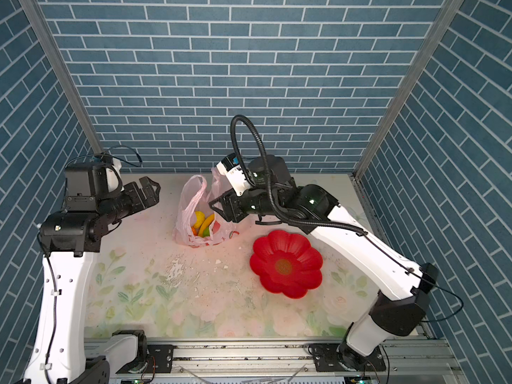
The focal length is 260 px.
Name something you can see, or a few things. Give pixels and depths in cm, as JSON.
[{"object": "red flower-shaped plate", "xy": [286, 263], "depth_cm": 94.7}, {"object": "yellow fake banana", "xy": [200, 222], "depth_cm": 101.1}, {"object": "aluminium base rail", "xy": [291, 371], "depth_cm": 74.4}]
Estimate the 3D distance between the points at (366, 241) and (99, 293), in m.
0.834
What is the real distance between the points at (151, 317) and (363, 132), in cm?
108.6
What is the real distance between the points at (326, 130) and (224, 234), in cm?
62.4
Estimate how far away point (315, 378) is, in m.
0.729
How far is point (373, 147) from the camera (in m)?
1.141
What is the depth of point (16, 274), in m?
0.701
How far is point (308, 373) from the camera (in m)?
0.732
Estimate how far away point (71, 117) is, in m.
0.967
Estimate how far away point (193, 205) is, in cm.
70.1
